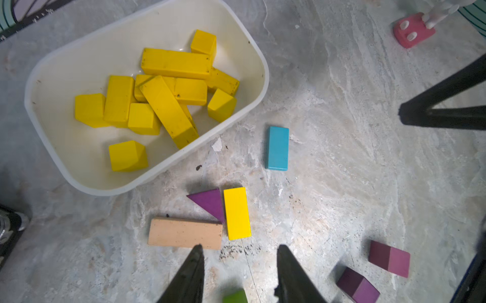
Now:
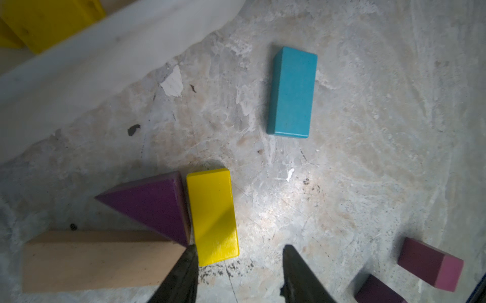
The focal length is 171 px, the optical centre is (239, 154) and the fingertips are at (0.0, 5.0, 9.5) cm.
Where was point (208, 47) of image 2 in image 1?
[234, 128]
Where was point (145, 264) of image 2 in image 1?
[202, 235]
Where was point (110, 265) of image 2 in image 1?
[186, 234]
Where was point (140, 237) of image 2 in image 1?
[199, 221]
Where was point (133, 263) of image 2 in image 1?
[196, 234]
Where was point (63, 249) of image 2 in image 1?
[167, 223]
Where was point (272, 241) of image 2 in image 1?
[271, 233]
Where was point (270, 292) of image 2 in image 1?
[272, 269]
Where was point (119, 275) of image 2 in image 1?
[189, 240]
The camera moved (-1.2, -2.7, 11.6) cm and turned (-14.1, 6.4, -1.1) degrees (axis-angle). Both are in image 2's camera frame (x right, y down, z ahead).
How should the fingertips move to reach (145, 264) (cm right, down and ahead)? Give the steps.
Same point in image 1: (202, 235)
Lens distortion: small
Without the rotation = (202, 235) rotated by (14.1, -6.4, 1.1) degrees = (184, 189)
Disparity in y = 189 - 264 = -75 px
Pixels from centre = 189 - 154 = 35 px
Depth = (focal length × move down - pixels from centre × move ahead) / disparity = (171 × (-2.7) - 35 × 11.6) / (-75) = (-461.7 - 406) / (-75) = -867.7 / (-75) = 11.6 cm
Right of the camera ≈ -6.4 cm
Down from the camera ≈ 7.0 cm
From the fingertips = (right, down, depth) - fingertips = (-6.4, 7.0, 11.6) - (0.0, 5.0, 9.5) = (-6.4, 2.0, 2.1) cm
Would the fingertips close on that exact spot? no
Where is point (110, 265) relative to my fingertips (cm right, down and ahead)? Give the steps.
Same point in image 1: (186, 234)
Lens distortion: small
Without the rotation = (186, 234) rotated by (14.1, -6.4, 1.1) degrees = (168, 188)
Disparity in y = 188 - 265 = -77 px
Pixels from centre = 188 - 154 = 34 px
Depth = (focal length × move down - pixels from centre × move ahead) / disparity = (171 × (-2.7) - 34 × 11.6) / (-77) = (-461.7 - 394.4) / (-77) = -856.1 / (-77) = 11.1 cm
Right of the camera ≈ -8.4 cm
Down from the camera ≈ 6.8 cm
From the fingertips = (right, down, depth) - fingertips = (-8.4, 6.8, 11.1) - (0.0, 5.0, 9.5) = (-8.4, 1.8, 1.6) cm
Would the fingertips close on that exact spot? no
